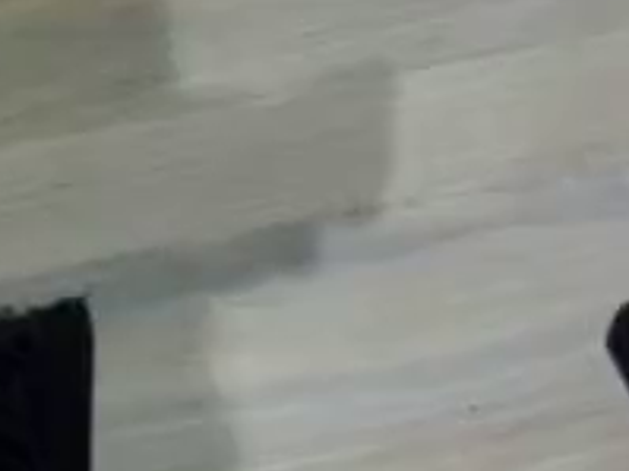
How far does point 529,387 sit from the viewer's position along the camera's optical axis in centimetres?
46.7

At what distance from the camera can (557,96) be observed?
437 millimetres

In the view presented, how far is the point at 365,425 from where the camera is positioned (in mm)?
448

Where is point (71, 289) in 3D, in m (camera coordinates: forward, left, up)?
(0.394, 0.085, -0.019)

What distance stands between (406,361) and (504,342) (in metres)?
0.039

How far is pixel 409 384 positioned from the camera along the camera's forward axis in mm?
449

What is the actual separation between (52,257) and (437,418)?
0.164 m

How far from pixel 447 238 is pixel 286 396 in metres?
0.083

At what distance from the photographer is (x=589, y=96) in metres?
0.442

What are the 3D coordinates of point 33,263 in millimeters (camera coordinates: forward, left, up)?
(388, 97, -10)

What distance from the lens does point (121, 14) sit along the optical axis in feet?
1.233

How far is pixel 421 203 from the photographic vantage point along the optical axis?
1.414ft

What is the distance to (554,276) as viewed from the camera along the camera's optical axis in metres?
0.458

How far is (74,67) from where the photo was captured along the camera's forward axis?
1.231 ft

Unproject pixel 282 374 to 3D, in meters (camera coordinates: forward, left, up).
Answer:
(0.431, 0.012, -0.052)
